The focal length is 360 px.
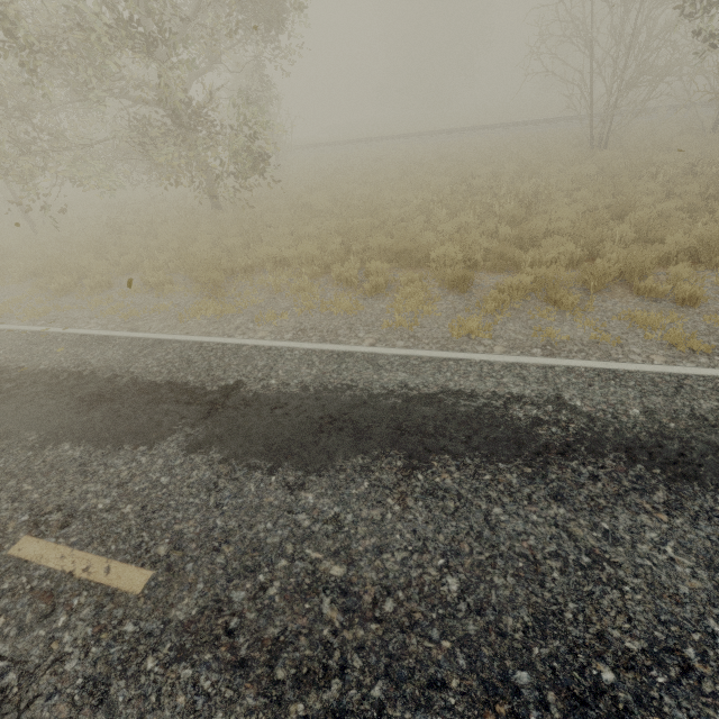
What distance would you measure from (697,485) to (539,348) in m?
2.51

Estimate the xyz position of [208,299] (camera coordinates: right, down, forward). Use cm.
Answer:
(-339, -135, 807)

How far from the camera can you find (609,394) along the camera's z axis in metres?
4.14

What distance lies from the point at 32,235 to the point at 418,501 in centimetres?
1844

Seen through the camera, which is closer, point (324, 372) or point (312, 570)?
point (312, 570)

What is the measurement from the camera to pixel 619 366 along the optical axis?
457cm

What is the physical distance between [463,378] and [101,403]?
16.1 feet

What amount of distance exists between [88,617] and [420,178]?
50.9ft

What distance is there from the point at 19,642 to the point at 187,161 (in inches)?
438

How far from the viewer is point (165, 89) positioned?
26.3 ft

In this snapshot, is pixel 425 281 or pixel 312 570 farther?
pixel 425 281

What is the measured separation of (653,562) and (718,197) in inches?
458

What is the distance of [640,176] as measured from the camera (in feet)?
39.7

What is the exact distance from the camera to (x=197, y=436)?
422cm

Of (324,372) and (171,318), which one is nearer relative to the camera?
(324,372)

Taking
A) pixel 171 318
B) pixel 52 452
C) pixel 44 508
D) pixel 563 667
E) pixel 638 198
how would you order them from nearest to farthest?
pixel 563 667
pixel 44 508
pixel 52 452
pixel 171 318
pixel 638 198

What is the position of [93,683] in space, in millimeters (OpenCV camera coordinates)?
(-1783, 2175, 2412)

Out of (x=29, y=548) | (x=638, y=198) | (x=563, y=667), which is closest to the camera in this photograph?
(x=563, y=667)

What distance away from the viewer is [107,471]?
3918mm

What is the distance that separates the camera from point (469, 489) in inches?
129

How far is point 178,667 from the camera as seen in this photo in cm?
243
